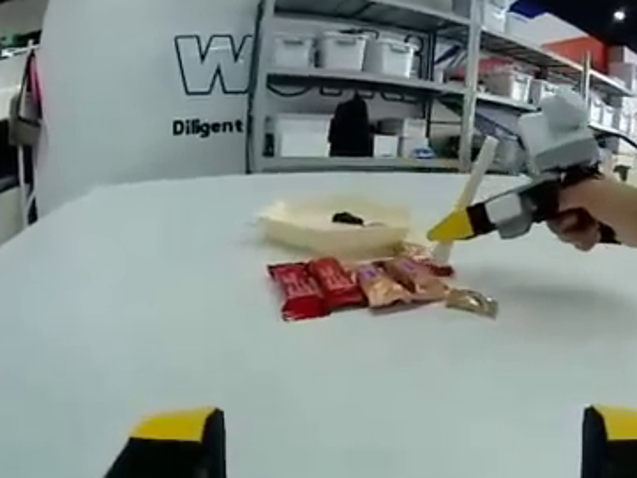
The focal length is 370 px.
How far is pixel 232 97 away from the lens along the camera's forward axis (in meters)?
3.124

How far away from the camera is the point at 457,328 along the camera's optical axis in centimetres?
27.0

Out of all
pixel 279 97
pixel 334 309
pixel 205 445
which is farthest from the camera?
pixel 279 97

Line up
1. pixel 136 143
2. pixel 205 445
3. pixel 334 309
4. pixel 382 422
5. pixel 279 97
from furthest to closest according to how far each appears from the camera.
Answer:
pixel 279 97
pixel 136 143
pixel 334 309
pixel 382 422
pixel 205 445

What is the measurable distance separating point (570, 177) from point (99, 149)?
3.375 metres

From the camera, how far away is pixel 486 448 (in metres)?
0.150

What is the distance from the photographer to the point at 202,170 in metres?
3.213

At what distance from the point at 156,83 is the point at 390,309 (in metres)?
3.239

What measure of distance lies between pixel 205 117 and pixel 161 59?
27.24 inches

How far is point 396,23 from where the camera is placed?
3.009 meters

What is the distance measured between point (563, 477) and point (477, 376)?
9.3cm

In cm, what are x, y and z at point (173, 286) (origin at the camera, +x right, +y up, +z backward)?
(-14.7, -4.6, -35.3)

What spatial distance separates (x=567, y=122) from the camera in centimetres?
27.0

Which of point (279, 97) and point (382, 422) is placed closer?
point (382, 422)

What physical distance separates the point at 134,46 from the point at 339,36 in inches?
69.45

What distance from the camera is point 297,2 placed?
249.6 cm

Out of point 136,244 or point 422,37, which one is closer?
point 136,244

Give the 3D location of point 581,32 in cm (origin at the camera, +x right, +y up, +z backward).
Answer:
(329.6, 286.1, -345.9)

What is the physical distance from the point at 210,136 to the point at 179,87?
1.795ft

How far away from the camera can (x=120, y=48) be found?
2.546 meters

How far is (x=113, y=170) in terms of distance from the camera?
2.880m

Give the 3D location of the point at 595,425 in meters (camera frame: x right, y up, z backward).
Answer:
(0.077, -0.055, -0.075)

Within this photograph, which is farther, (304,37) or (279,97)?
(279,97)
